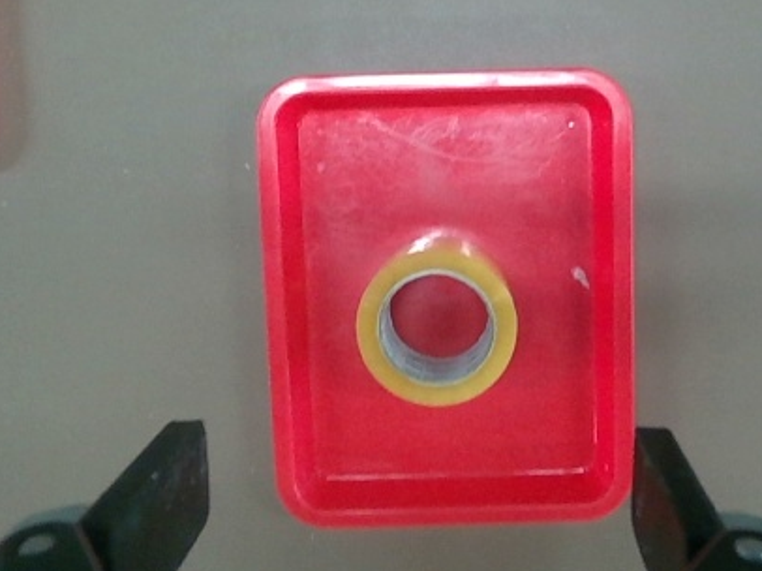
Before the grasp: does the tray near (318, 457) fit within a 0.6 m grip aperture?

yes

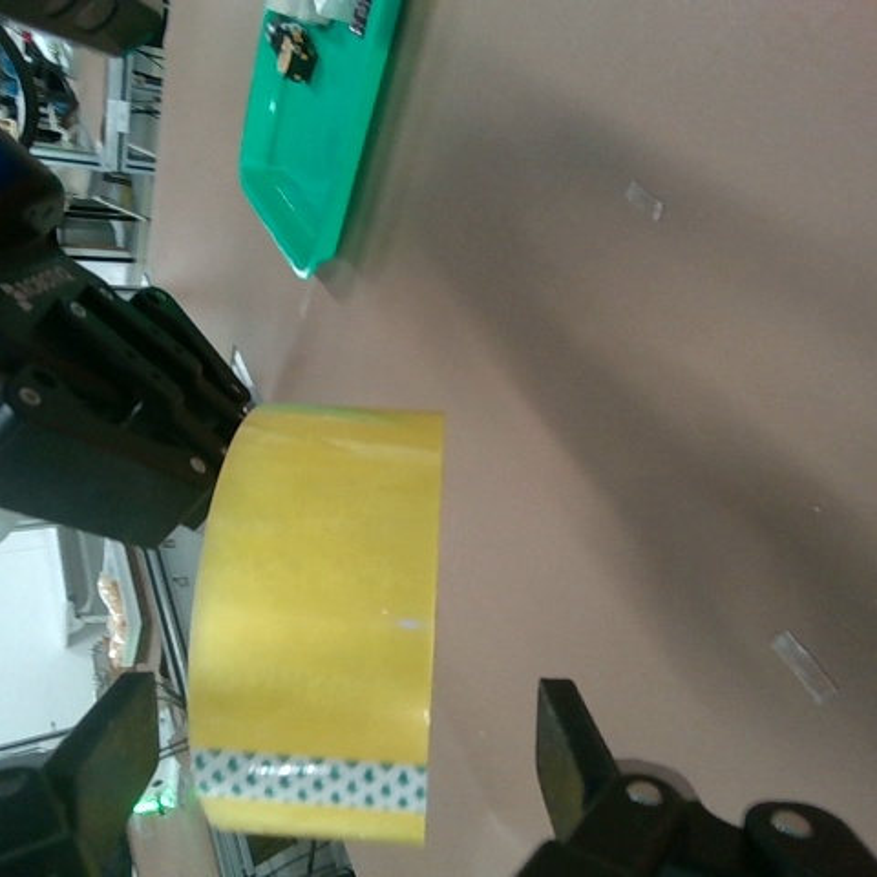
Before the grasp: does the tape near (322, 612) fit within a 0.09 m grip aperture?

yes

